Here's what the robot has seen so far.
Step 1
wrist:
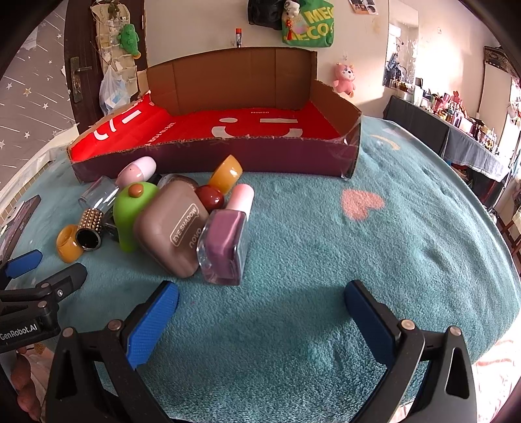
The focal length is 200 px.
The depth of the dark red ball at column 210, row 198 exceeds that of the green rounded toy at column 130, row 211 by 0.042 meters.
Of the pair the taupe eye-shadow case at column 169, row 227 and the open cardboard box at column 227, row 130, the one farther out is the open cardboard box.
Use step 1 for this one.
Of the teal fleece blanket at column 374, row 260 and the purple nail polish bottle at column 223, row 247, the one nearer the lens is the purple nail polish bottle.
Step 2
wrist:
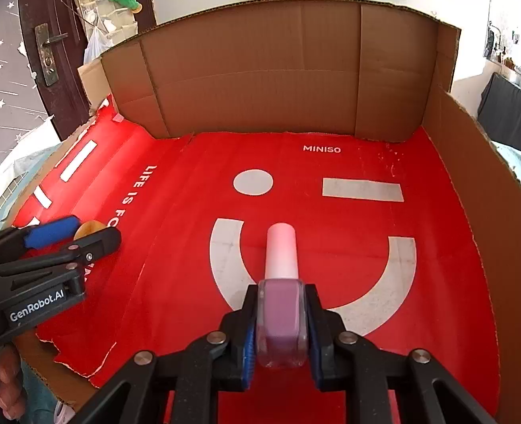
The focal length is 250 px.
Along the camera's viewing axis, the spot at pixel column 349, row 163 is 0.202 meters out.
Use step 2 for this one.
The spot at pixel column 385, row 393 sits 0.042 meters from the camera.
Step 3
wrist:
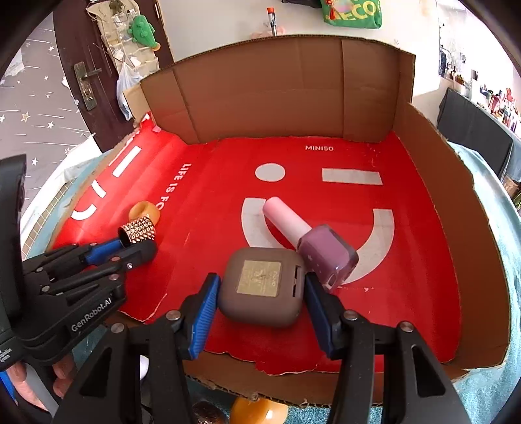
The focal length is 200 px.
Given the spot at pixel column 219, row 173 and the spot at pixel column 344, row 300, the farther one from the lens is the spot at pixel column 219, row 173.
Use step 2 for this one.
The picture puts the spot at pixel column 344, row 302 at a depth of 0.122 meters.
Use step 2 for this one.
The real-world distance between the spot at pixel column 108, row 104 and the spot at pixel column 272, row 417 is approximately 0.328 meters.
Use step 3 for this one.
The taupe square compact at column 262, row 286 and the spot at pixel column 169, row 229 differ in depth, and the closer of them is the taupe square compact at column 262, row 286.
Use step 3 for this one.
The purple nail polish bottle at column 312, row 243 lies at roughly 0.112 meters from the camera.
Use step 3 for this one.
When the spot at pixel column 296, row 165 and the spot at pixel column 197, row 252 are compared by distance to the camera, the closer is the spot at pixel column 197, row 252.
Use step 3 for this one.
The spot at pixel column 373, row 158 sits 0.202 meters from the camera.
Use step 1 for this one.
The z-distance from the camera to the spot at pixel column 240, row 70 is 0.303 meters.
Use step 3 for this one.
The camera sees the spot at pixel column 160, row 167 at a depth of 0.245 meters.
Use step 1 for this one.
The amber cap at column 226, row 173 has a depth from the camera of 0.152 meters.
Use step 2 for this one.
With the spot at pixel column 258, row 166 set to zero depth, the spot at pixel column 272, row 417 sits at -0.126 meters.
